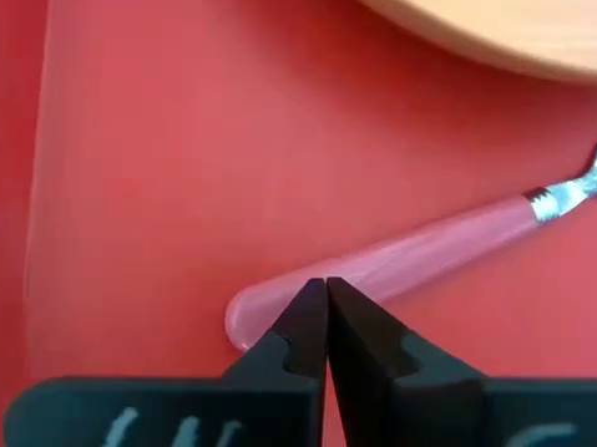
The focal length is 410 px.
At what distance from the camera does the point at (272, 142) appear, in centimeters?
12cm

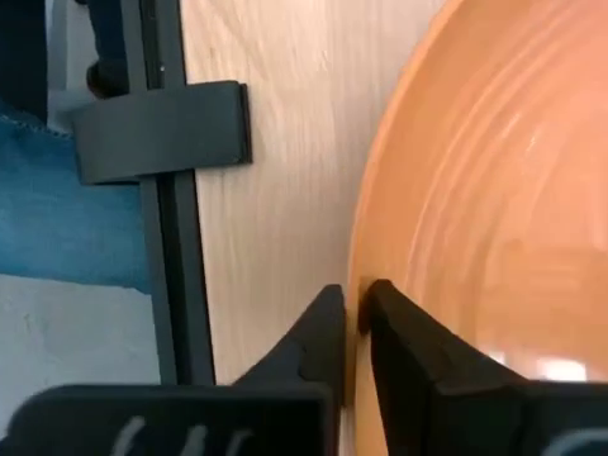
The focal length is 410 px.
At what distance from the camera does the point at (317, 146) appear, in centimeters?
12cm

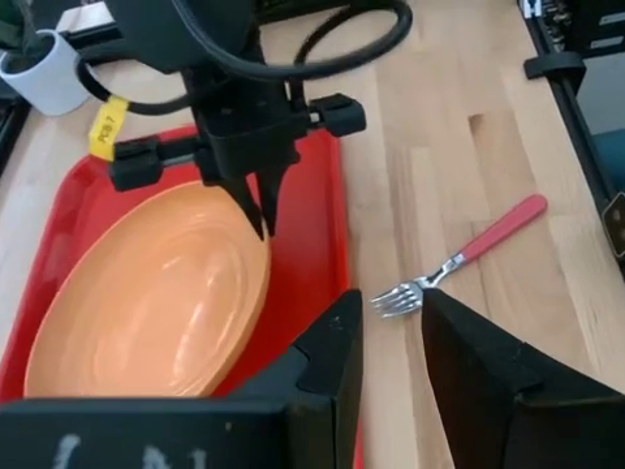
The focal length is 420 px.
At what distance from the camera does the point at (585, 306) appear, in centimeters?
32cm

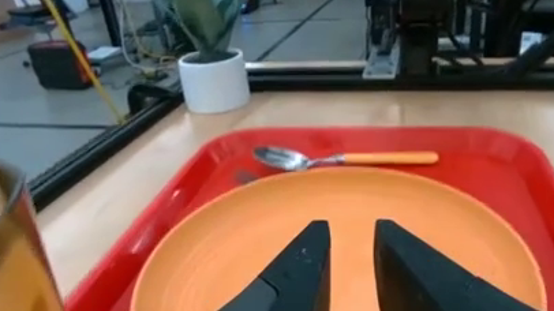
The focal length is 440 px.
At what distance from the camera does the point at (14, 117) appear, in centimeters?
351cm

